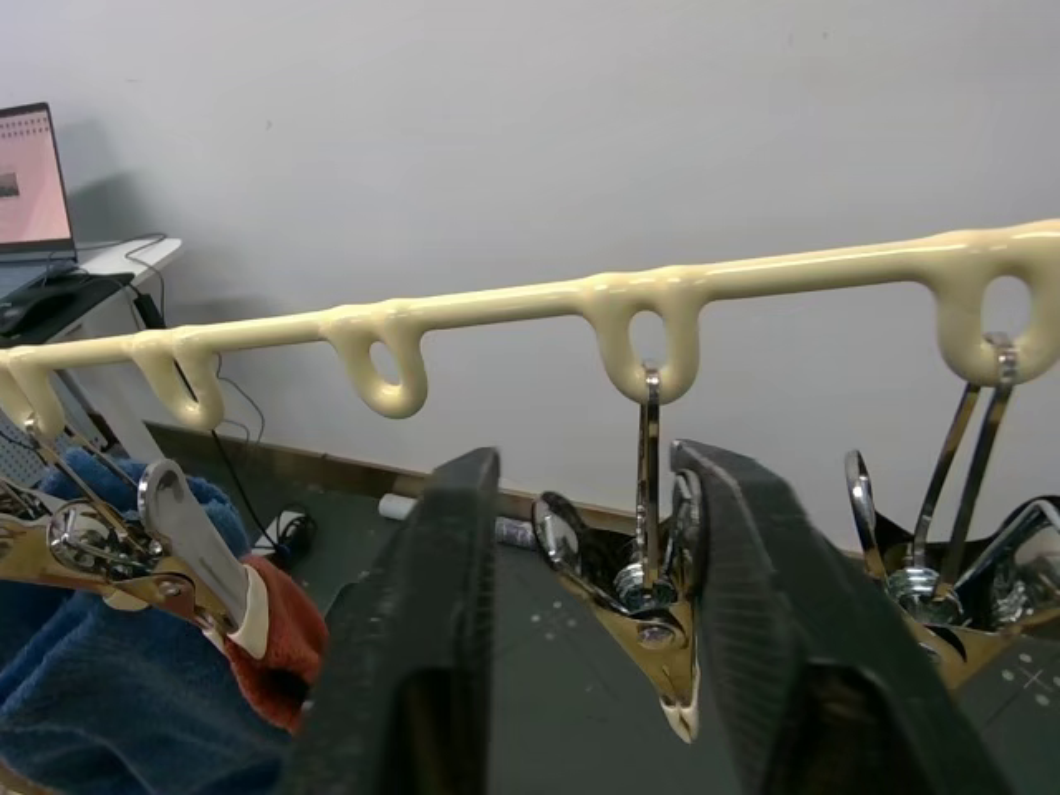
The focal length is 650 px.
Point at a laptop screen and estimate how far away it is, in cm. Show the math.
Location: (25, 174)
Edge pixels: (37, 103), (37, 252)
Size in the image = 252 - 103 = 149 px
True size ≈ 22.3 cm
Distance = focal length × true size / size in the image = 650 × 22.3 / 149 = 97.3 cm
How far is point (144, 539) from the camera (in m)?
0.137
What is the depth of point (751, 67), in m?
0.672
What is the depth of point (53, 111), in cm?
101.8
